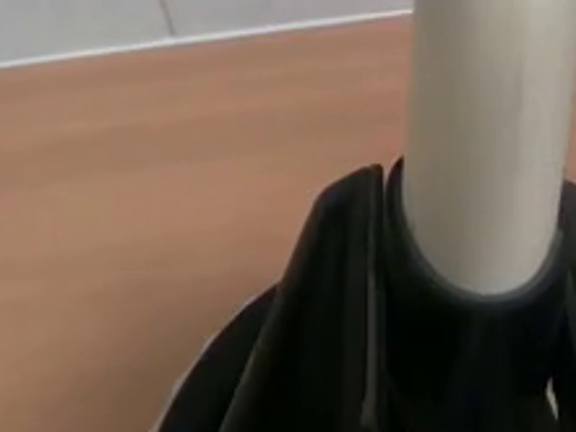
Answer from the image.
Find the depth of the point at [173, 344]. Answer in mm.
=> 432
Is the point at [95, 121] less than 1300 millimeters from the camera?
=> yes
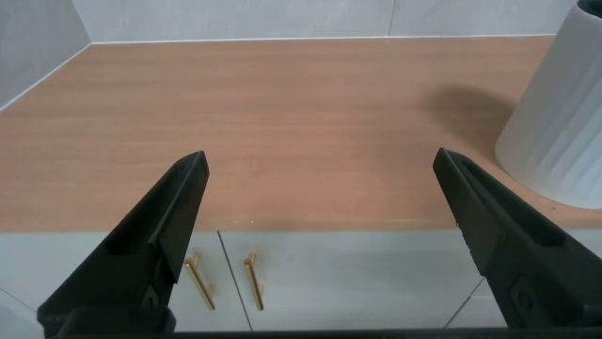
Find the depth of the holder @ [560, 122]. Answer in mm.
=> 338
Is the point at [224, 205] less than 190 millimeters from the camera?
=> no
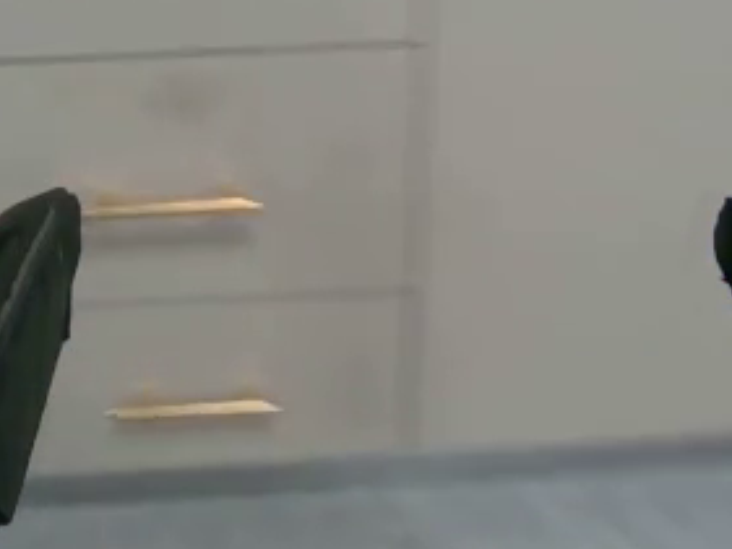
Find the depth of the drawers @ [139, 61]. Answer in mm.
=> 640
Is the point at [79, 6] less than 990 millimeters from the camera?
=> yes
